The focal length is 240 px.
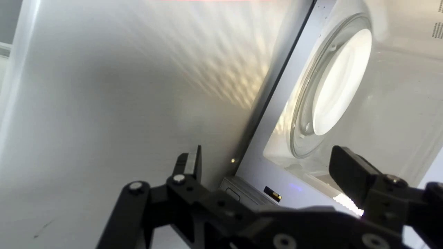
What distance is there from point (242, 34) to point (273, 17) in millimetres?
60

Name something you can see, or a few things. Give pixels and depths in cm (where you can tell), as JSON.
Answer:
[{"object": "white round dish", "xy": [342, 83], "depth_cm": 45.2}, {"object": "glass turntable", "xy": [301, 141]}]

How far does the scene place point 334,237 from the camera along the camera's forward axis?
0.08 metres

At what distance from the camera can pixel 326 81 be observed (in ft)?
1.15

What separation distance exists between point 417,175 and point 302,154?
0.23m

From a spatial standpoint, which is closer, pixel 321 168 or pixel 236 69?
pixel 236 69

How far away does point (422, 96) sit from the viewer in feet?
1.53

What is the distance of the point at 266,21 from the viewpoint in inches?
12.03

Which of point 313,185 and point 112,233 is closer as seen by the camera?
point 112,233

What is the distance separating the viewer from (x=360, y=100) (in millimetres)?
537

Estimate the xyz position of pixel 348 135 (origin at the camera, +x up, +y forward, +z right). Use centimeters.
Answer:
(-2.6, 54.6, 30.1)

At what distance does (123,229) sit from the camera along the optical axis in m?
0.08

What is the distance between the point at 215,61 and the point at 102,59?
123 millimetres

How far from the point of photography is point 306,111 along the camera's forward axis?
38.8cm

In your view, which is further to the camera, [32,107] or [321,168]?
[321,168]

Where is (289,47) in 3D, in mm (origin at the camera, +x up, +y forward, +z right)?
(117, 362, 109)

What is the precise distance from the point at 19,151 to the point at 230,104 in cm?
22.7

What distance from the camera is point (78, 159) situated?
0.21 m
